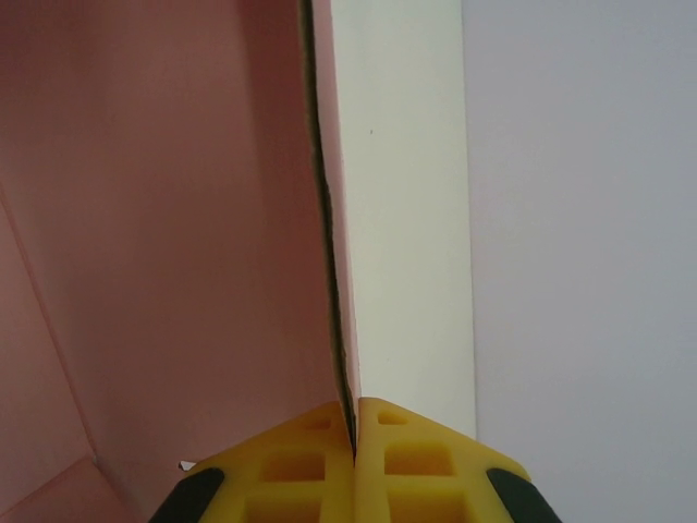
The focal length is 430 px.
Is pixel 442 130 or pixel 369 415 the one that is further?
pixel 442 130

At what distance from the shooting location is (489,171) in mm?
472

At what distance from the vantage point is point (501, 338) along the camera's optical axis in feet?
1.712

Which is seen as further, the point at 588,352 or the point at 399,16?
the point at 588,352

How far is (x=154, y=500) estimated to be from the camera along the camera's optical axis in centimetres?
12.4

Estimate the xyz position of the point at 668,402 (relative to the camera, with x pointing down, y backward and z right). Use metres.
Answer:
(0.147, -0.436, 0.329)

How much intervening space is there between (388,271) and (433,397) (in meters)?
0.177

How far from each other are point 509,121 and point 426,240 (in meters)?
0.166

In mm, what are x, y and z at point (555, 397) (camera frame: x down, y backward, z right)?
(163, -503, 244)

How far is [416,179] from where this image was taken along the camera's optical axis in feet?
1.211

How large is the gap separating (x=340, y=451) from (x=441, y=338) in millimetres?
393

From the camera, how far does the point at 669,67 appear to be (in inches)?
14.10

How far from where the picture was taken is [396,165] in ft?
1.105

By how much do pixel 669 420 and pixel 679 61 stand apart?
13.76 inches

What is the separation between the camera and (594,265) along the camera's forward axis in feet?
1.440

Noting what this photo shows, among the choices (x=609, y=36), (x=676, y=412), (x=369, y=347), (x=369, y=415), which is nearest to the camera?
(x=369, y=415)

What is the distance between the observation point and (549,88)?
0.413m

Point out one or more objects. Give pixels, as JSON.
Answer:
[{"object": "upright pink panel", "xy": [163, 218]}]
